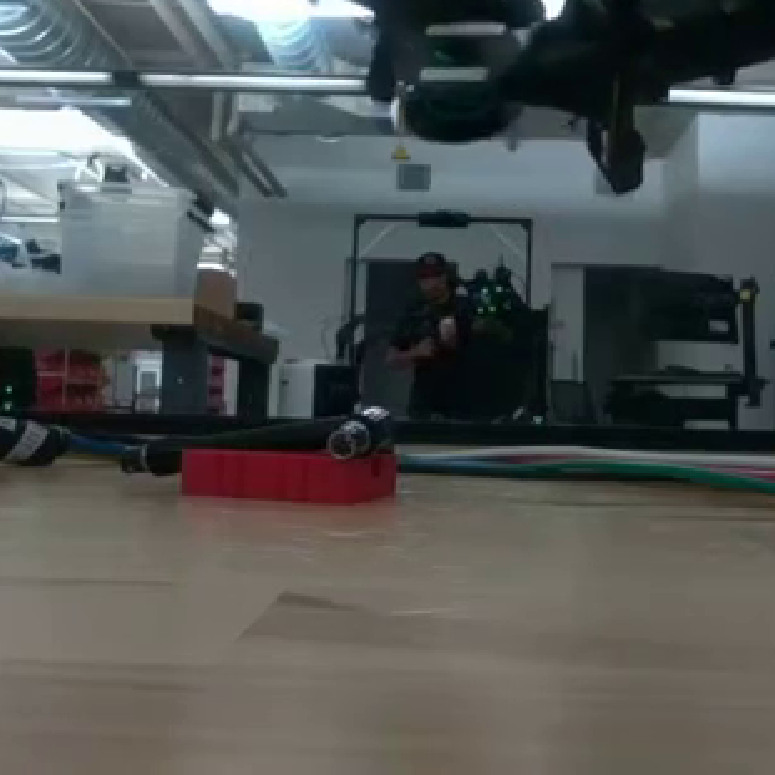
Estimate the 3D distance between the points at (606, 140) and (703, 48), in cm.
8.4
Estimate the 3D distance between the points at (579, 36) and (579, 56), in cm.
2.6
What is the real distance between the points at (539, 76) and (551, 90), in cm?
1.2
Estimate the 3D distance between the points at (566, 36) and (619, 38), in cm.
3.3
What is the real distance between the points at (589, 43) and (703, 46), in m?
0.068
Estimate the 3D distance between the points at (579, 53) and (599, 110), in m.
0.039
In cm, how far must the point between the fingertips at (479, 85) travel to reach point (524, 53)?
3.1
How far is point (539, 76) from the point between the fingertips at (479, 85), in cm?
3.5
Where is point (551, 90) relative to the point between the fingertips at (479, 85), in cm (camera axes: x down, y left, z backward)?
0.5, -4.0, 0.6
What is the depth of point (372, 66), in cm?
54.1
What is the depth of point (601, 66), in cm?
44.2
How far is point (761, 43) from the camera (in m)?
0.459
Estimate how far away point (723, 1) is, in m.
0.445
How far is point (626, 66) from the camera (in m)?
0.463
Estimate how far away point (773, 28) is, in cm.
45.4
